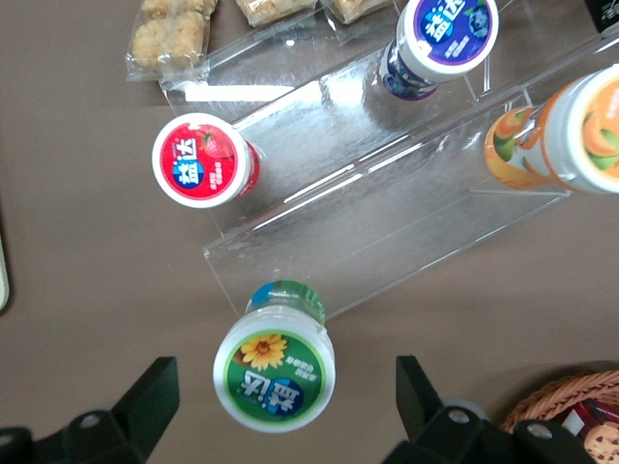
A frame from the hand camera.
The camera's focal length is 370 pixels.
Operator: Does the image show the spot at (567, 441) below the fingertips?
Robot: yes
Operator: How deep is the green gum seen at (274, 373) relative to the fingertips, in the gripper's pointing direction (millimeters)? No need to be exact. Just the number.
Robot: 7
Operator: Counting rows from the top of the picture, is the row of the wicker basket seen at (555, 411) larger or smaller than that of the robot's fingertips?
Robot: larger
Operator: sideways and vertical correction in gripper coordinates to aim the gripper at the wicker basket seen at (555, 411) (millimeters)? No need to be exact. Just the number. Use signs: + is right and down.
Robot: 238, 140
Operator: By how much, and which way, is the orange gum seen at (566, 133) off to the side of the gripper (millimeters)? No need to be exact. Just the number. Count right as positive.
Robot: 117
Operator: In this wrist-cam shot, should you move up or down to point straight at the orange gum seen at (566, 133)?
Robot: up
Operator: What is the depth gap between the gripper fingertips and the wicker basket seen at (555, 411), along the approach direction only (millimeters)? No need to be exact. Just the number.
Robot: 180
